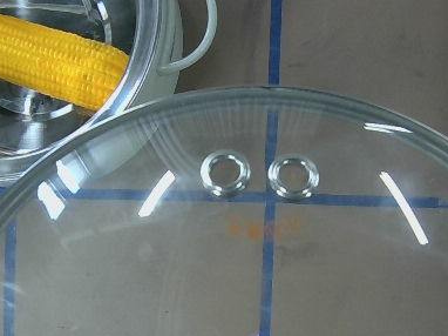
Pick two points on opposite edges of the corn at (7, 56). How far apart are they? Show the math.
True size ~ 4.7 cm
Edges: (1, 78), (20, 19)
Size in pixels = sqrt((20 - 1)**2 + (78 - 19)**2) = 62 px
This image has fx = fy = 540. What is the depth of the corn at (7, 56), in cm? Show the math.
Depth = focal length * true size / size in pixels = 540 * 4.7 / 62 = 40.9 cm
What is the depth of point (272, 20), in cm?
48.2
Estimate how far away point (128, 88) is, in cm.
36.8
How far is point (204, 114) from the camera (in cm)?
22.9
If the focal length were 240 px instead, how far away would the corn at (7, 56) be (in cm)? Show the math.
Depth = focal length * true size / size in pixels = 240 * 4.7 / 62 = 18.2 cm
